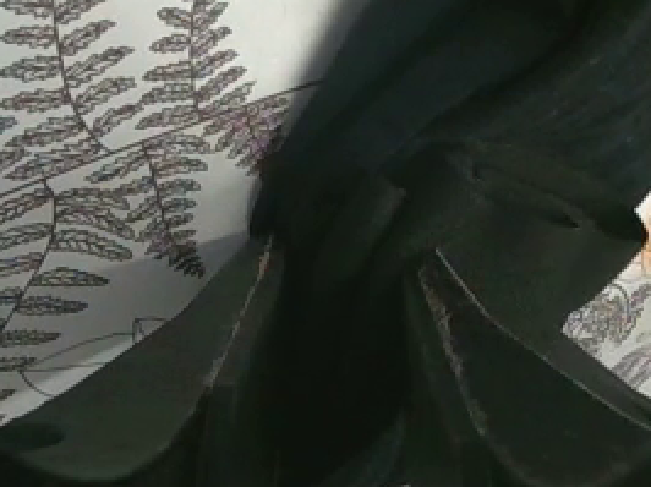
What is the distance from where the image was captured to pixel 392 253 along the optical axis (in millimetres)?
142

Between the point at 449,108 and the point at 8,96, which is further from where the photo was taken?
the point at 449,108

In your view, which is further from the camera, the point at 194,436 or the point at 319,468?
the point at 319,468

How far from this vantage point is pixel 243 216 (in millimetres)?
145

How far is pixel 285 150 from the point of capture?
0.140m

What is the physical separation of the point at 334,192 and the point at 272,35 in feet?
0.086

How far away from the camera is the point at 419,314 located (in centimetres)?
12.1

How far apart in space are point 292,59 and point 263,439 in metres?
0.052

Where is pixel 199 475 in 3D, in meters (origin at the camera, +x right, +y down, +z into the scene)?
(-0.010, 0.019, 0.080)

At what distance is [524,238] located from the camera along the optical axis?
0.532 feet

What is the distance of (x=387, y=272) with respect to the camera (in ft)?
0.469

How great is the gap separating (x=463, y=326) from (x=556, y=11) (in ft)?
0.187

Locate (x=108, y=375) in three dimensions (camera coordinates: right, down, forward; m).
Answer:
(-0.020, 0.012, 0.093)

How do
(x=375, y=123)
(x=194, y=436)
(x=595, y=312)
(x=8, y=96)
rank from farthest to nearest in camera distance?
(x=595, y=312) > (x=375, y=123) > (x=8, y=96) > (x=194, y=436)

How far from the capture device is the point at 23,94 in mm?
109

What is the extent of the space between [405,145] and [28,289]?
5.6 centimetres

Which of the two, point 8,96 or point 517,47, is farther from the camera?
point 517,47

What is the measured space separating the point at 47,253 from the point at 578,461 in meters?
0.080

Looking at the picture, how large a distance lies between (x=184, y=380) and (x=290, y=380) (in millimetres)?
54

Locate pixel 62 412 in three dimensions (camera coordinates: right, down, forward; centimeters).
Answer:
(-2.2, 1.4, 8.4)

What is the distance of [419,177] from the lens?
142 mm

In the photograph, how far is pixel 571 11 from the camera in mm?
138

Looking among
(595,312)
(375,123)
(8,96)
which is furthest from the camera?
(595,312)
